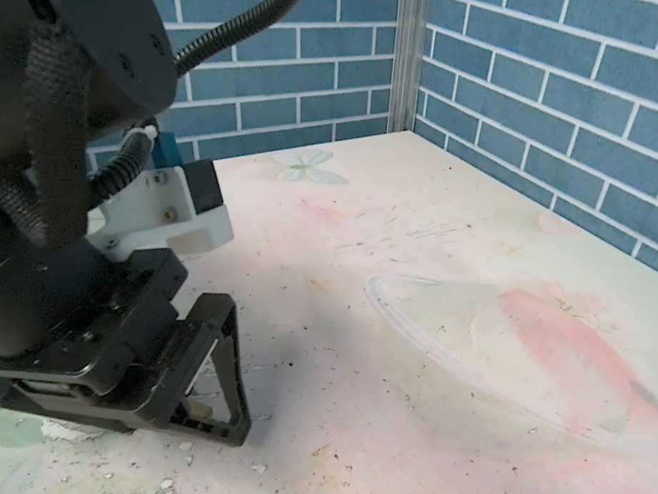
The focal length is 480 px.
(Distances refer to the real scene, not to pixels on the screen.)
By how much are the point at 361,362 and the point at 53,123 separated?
26.0cm

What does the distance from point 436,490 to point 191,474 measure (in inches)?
5.68

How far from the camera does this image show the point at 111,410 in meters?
0.194

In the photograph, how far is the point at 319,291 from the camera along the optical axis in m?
0.431

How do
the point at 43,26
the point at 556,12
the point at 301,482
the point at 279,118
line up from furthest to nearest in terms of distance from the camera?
the point at 279,118 → the point at 556,12 → the point at 301,482 → the point at 43,26

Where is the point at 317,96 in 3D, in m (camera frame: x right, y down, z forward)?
(-0.010, -0.201, 0.770)

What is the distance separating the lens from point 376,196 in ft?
1.952

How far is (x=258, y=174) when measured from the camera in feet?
2.062

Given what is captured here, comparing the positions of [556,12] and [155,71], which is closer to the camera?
[155,71]

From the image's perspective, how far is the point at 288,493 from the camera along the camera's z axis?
0.264 metres

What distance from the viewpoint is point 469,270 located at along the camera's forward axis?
467 millimetres

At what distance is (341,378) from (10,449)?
202 millimetres

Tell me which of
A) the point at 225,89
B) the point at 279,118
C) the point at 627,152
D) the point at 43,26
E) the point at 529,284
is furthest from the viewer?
the point at 279,118

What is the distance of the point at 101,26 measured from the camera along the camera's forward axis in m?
0.146

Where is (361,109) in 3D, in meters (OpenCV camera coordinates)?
(0.060, -0.199, 0.820)

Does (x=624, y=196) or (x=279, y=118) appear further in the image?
(x=279, y=118)

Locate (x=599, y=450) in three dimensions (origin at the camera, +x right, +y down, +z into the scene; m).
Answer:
(0.182, 0.127, 0.289)

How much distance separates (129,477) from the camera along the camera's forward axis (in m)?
0.273

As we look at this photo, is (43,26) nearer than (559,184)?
Yes

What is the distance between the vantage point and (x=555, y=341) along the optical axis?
0.381 metres

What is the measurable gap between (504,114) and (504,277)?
0.986ft

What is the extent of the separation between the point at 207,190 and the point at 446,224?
325mm

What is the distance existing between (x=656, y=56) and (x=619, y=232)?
17.4cm
